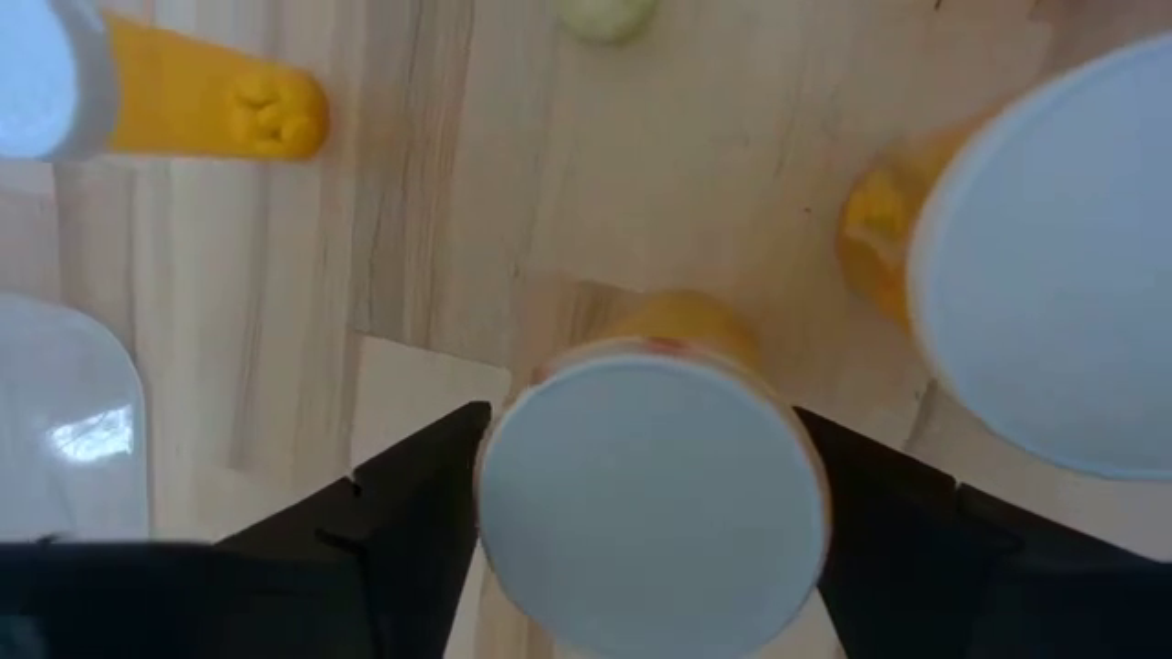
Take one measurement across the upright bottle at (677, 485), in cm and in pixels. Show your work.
True size ≈ 4.5 cm
Endpoints: (498, 580), (801, 421)
Size in pixels = √((801 - 498)² + (580 - 421)²) = 342 px
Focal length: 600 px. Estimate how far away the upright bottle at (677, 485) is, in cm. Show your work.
Distance from the camera = focal length · true size / size in pixels = 600 · 4.5 / 342 = 7.9 cm
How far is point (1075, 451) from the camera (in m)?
0.064
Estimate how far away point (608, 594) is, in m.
0.078
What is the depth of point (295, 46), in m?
0.138
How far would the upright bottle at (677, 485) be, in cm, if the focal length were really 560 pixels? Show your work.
Distance from the camera = focal length · true size / size in pixels = 560 · 4.5 / 342 = 7.4 cm
